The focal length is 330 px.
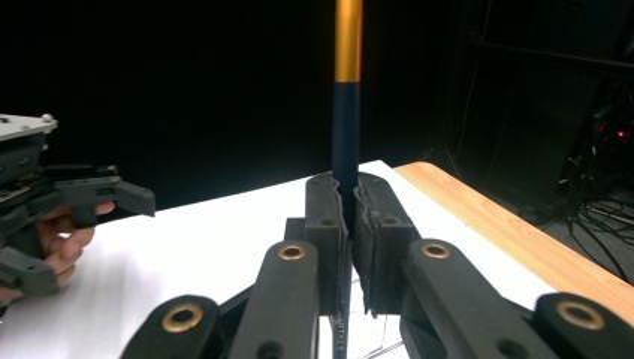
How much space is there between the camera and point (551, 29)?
1145mm

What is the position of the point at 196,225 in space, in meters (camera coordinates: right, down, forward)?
(-0.155, 0.059, 0.420)

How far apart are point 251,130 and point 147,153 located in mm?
294

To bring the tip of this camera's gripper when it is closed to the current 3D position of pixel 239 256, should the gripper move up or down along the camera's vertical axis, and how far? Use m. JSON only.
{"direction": "down", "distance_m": 0.081}

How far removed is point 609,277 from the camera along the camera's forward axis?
1.173 feet

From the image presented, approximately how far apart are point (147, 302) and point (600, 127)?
1.822 meters

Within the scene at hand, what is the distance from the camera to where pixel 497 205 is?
476 mm

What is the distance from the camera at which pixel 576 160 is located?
1368 mm

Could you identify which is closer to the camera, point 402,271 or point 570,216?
point 402,271

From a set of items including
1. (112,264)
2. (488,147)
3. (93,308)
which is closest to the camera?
(93,308)

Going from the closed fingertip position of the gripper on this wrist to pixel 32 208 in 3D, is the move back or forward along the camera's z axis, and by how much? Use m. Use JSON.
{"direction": "forward", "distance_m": 0.143}

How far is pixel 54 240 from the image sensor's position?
0.966 feet

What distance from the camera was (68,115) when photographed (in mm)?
756

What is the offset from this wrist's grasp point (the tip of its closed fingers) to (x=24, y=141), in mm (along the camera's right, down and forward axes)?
(-247, -38, 151)

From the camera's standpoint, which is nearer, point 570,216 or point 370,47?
point 370,47

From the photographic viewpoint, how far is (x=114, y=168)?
310 mm

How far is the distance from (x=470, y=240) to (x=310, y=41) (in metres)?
0.773

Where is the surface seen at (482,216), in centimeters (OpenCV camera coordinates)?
(23.4, 5.2, 45.6)

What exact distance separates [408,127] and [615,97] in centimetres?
93.2

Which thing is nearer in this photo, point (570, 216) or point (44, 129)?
point (44, 129)

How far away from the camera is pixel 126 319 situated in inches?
11.86

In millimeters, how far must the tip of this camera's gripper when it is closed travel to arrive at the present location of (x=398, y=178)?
415

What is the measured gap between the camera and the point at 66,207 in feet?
0.931

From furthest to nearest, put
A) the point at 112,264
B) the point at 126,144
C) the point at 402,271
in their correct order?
the point at 126,144
the point at 112,264
the point at 402,271

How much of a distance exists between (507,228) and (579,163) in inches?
51.12

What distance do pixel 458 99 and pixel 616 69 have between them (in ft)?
1.668

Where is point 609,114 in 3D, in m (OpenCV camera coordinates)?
(1.281, -0.284, 1.412)
